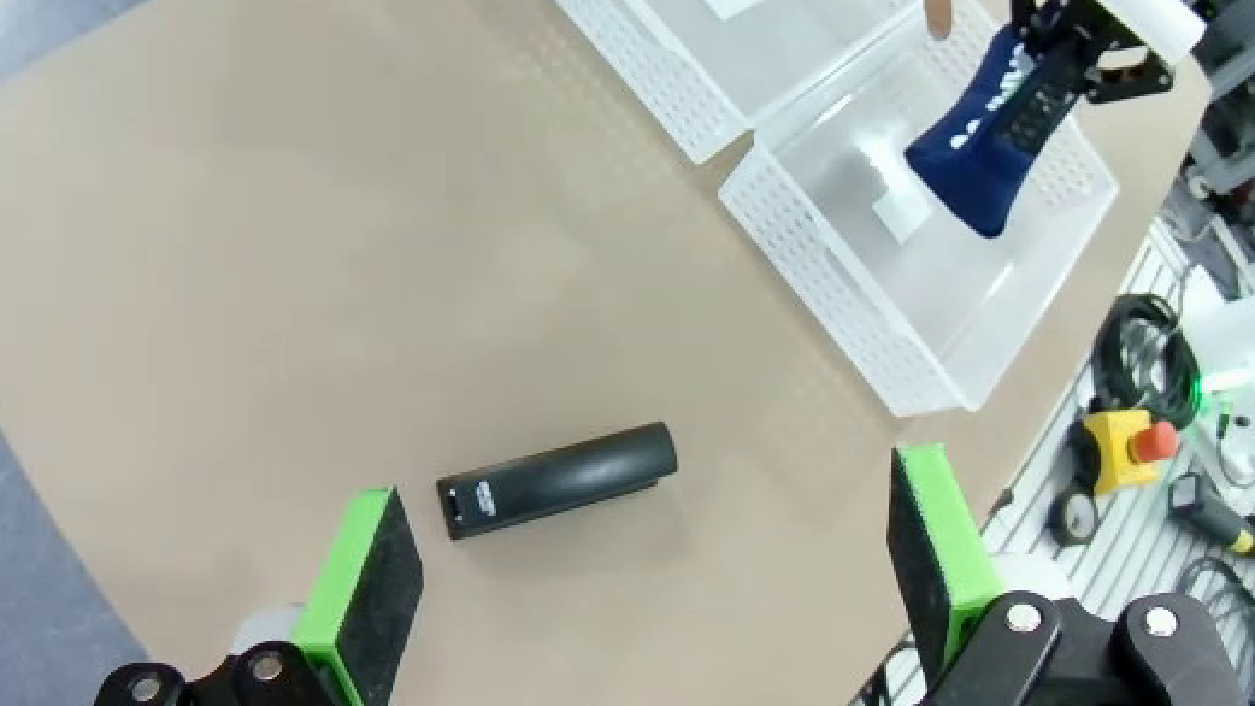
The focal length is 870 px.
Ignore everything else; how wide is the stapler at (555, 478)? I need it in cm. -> Probably around 3 centimeters.
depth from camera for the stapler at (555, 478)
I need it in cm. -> Looks like 42 centimeters.
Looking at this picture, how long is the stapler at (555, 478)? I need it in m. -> I make the stapler at (555, 478) about 0.12 meters.
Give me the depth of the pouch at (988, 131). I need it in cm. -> Maybe 45 centimeters.
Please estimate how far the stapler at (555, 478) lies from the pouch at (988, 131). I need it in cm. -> roughly 30 centimeters
